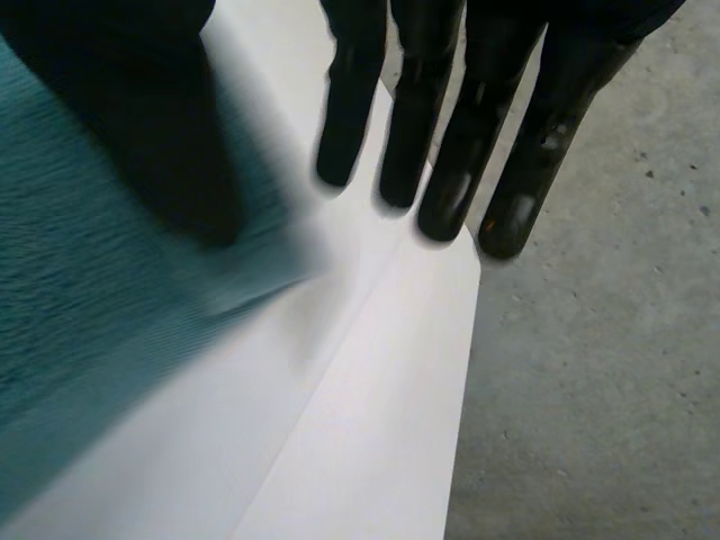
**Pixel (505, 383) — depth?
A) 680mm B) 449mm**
A) 680mm

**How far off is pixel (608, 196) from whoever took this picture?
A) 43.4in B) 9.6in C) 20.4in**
C) 20.4in

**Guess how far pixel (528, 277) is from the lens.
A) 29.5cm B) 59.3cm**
B) 59.3cm

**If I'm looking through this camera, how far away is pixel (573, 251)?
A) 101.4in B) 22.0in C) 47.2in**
B) 22.0in

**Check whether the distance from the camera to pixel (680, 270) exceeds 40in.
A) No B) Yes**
A) No

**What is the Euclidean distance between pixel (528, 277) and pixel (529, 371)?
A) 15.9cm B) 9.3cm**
A) 15.9cm

